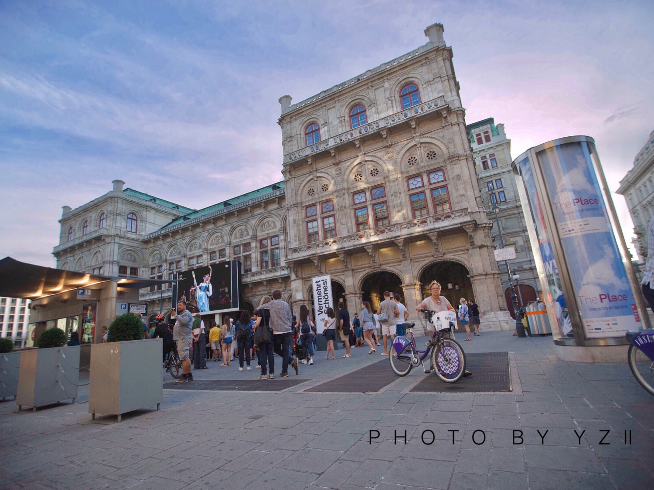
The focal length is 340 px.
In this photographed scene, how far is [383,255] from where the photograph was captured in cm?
2112

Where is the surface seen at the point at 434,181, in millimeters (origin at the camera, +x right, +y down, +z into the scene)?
(6491, -3856, 20749)

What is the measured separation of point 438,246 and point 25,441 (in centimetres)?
1872

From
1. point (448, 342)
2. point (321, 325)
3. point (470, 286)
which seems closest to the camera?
point (448, 342)

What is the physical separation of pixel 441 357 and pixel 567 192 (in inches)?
151

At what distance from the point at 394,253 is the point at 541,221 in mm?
14306

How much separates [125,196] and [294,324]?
3192 cm

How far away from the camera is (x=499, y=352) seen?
8300 millimetres

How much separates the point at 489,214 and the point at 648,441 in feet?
108

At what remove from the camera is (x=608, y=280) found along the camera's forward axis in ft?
19.2

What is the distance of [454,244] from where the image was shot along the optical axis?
19.6m

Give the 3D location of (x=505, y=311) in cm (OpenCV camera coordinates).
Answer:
(930, 346, 1799)

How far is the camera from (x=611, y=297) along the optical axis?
580 centimetres

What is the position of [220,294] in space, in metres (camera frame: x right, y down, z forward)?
(-8.41, 3.91, 26.40)

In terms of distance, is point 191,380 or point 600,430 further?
point 191,380

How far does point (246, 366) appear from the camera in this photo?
10332 millimetres

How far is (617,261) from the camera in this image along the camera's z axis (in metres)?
5.86

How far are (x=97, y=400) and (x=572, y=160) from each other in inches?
352

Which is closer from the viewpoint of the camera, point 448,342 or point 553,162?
point 448,342

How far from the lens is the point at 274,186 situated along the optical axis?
31.0 metres

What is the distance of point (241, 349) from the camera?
1016 centimetres

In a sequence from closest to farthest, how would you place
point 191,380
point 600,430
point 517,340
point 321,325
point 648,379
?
point 600,430 < point 648,379 < point 191,380 < point 517,340 < point 321,325

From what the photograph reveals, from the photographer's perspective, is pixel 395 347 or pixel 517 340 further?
pixel 517 340
